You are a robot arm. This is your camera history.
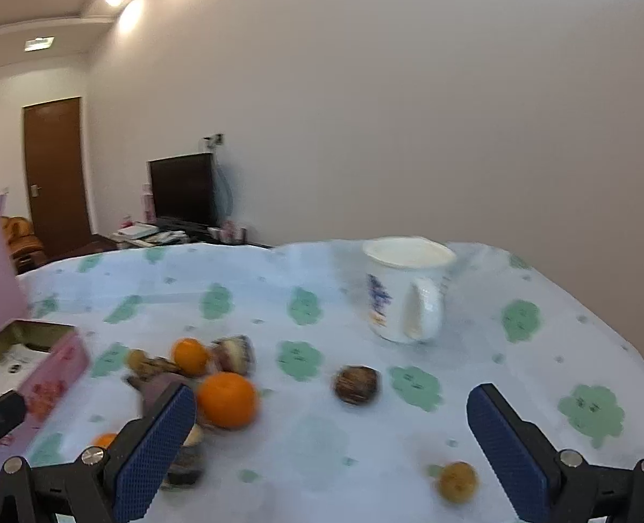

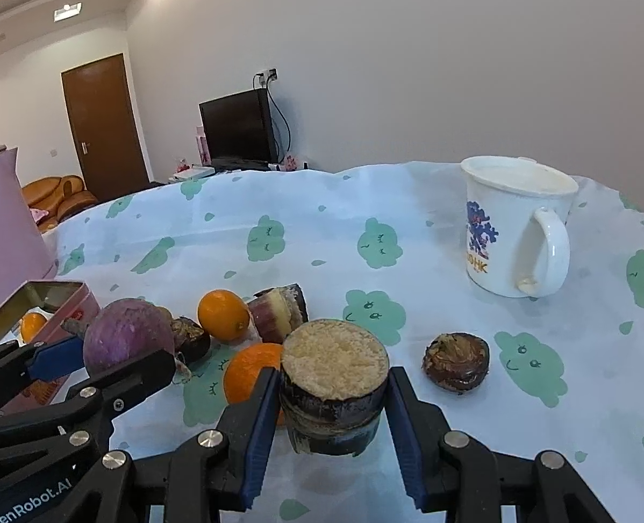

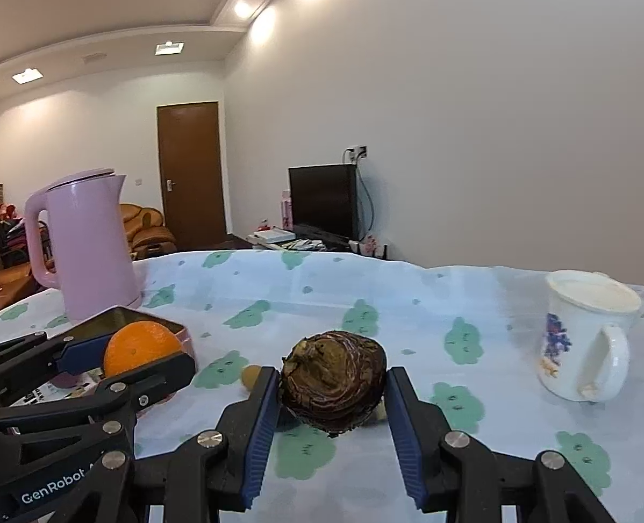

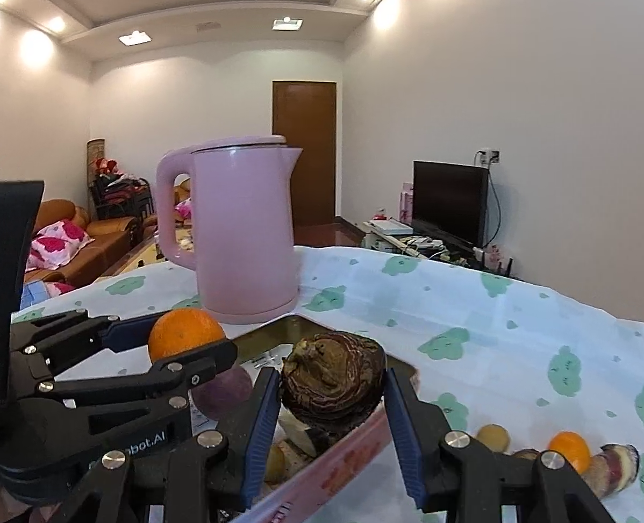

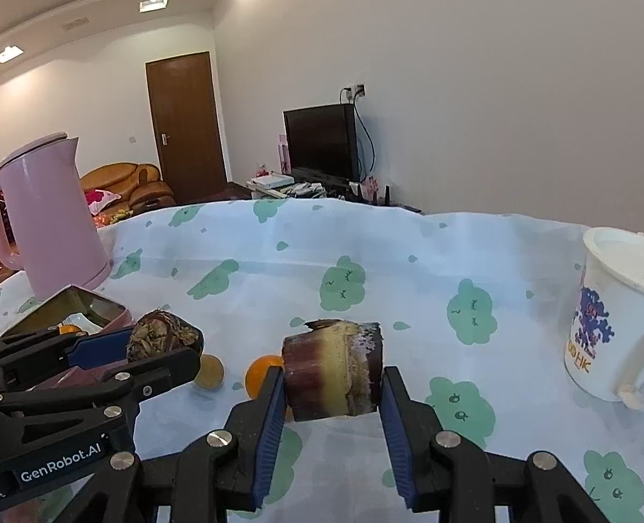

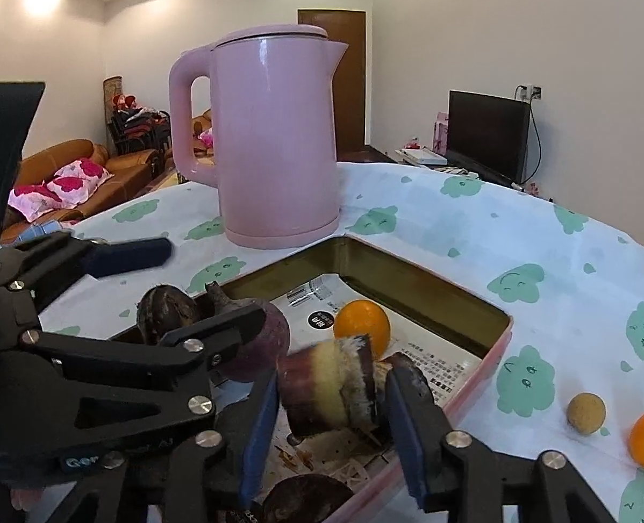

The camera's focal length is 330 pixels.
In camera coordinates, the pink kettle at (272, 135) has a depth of 11.7 inches.
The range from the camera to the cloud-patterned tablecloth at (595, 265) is 9.7 inches.
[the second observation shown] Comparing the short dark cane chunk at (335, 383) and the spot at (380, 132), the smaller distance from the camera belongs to the short dark cane chunk at (335, 383).
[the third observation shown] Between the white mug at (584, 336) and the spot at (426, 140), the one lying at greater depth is the spot at (426, 140).
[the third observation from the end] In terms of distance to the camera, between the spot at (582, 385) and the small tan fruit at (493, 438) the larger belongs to the spot at (582, 385).
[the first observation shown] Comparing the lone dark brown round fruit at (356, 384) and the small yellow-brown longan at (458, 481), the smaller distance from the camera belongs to the small yellow-brown longan.
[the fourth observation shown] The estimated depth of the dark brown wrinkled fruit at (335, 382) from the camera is 4.2 inches.
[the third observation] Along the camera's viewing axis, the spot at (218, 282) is 18.8 inches out.
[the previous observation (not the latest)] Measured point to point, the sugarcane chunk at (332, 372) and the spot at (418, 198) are 60.8 inches apart.
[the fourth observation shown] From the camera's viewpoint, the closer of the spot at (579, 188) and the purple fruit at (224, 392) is the purple fruit at (224, 392).
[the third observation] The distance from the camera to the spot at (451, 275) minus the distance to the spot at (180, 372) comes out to 9.3 inches.
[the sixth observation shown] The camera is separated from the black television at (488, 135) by 63.7 inches.
